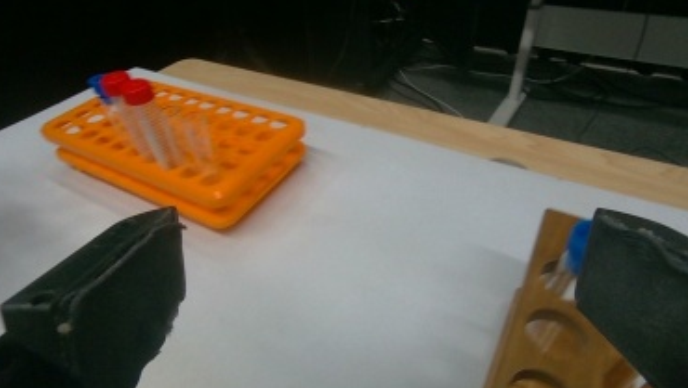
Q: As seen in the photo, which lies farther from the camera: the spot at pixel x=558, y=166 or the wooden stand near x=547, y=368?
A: spot at pixel x=558, y=166
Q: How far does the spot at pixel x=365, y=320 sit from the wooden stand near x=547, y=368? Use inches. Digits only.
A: 5.2
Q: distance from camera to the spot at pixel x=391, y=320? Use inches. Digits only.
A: 10.3
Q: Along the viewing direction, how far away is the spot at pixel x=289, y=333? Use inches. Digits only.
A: 10.2
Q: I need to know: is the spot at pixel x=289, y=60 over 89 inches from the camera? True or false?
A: False
